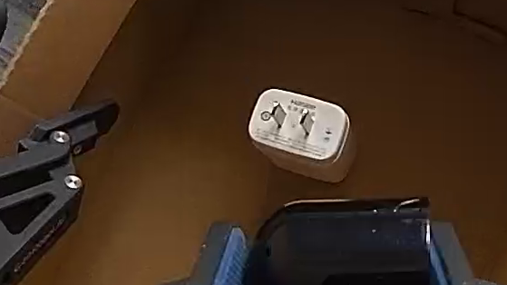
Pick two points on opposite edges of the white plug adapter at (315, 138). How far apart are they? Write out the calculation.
Actual span: about 4.8 cm
Edges: (249, 119), (353, 150)
Apparent span = sqrt((353 - 249)^2 + (150 - 119)^2) = 109 px
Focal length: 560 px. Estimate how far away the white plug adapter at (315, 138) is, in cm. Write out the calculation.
Distance = focal length * actual span / apparent span = 560 * 4.8 / 109 = 24.7 cm
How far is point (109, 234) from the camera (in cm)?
28.7
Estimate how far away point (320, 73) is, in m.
0.302
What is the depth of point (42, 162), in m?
0.197
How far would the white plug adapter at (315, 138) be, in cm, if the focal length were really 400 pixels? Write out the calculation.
Distance = focal length * actual span / apparent span = 400 * 4.8 / 109 = 17.6 cm
